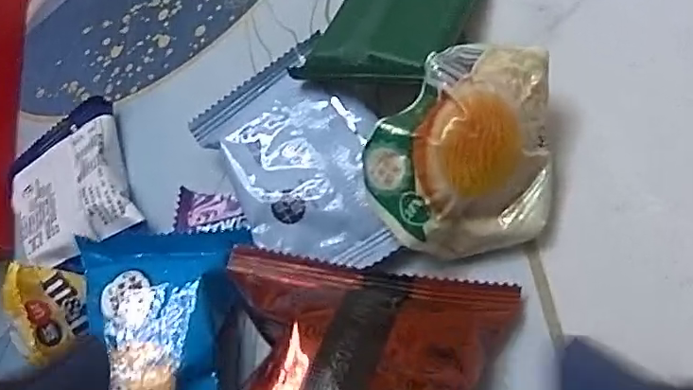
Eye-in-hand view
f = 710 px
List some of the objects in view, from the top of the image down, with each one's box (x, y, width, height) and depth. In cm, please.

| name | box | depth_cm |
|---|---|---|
| blue cookie packet | [190, 38, 210, 231] | 23.2 |
| white snack packet | [12, 98, 131, 168] | 27.1 |
| purple candy packet | [173, 186, 76, 47] | 24.6 |
| yellow candy packet | [1, 262, 88, 104] | 22.8 |

